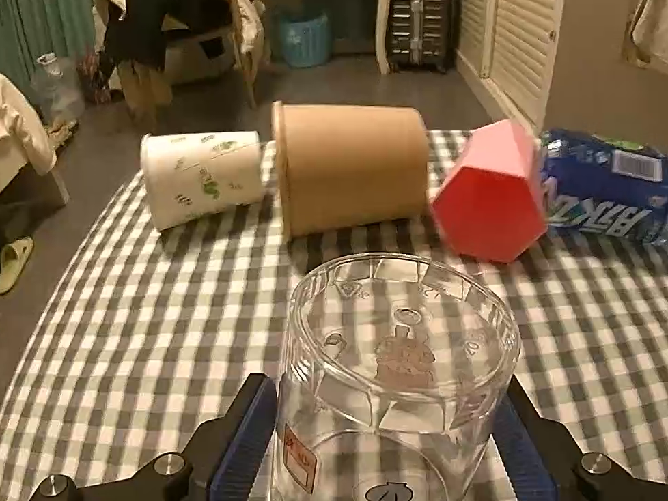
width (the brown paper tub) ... 88mm
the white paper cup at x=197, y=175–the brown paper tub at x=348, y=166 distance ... 106mm
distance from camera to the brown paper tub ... 232mm
